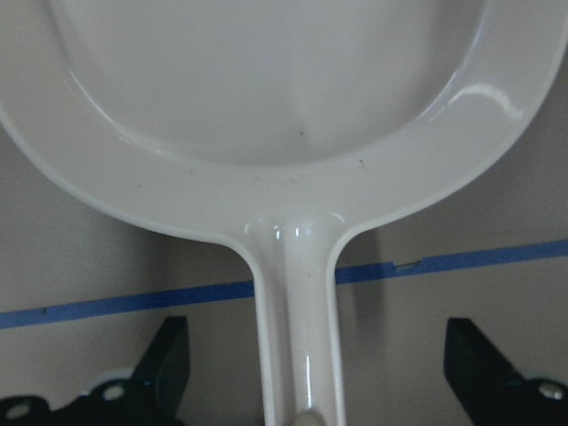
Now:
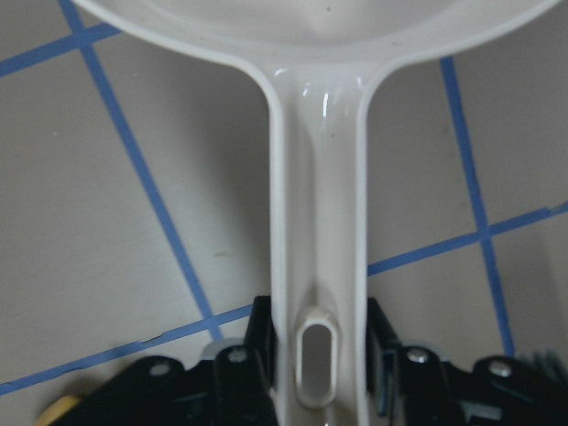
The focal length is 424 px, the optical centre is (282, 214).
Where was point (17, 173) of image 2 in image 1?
out of view
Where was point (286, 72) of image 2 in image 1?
moved
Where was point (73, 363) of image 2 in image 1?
out of view
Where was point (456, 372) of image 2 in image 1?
on the gripper
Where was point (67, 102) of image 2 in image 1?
out of view
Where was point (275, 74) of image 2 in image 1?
moved
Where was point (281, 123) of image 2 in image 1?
moved
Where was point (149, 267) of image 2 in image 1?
out of view
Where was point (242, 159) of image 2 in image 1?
out of view
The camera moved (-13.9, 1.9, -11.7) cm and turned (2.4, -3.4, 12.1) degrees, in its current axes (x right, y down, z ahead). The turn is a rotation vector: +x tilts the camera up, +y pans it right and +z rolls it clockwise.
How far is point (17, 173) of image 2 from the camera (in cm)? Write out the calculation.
In image 1: out of view, so can't triangulate
Depth by eye ≈ 31.4 cm
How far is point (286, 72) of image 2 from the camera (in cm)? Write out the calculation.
In image 1: it moved, so can't triangulate
Depth by eye ≈ 14.3 cm
